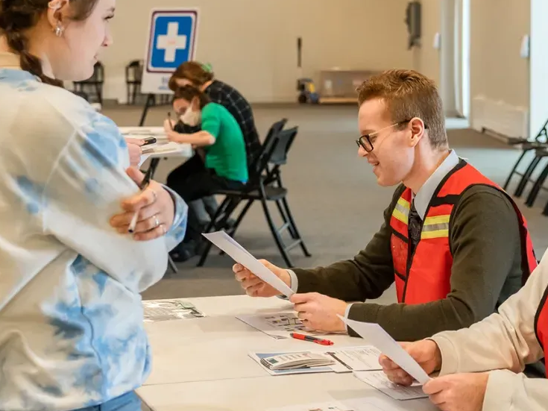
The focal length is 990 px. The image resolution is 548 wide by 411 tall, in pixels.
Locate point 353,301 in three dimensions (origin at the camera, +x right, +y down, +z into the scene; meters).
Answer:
(0.22, 0.27, 2.76)

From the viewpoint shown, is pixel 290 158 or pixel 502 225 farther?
pixel 290 158

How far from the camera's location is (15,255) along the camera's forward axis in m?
1.38

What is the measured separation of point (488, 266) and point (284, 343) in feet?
1.63

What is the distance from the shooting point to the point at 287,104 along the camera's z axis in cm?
1939

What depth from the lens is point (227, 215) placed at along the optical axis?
6.54m

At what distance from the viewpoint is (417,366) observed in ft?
5.92

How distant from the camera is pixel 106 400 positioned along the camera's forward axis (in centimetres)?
143

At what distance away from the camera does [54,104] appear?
54.0 inches

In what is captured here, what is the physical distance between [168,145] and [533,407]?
439 centimetres

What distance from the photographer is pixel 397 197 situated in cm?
264

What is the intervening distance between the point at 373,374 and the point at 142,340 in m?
0.68

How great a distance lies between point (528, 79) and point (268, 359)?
380 inches

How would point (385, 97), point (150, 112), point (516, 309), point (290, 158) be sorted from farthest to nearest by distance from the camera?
point (150, 112) → point (290, 158) → point (385, 97) → point (516, 309)

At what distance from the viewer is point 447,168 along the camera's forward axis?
2438 mm

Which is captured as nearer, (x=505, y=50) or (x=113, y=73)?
(x=505, y=50)

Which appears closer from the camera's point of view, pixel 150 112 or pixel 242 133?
pixel 242 133

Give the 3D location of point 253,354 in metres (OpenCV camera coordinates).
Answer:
(-0.05, 0.33, 2.18)

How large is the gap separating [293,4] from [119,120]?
217 inches

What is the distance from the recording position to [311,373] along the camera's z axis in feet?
6.70

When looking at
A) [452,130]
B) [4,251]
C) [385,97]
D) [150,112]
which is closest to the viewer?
[4,251]

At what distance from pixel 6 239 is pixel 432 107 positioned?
1381 millimetres

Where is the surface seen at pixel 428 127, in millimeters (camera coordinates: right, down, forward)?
(388, -195, 2481)
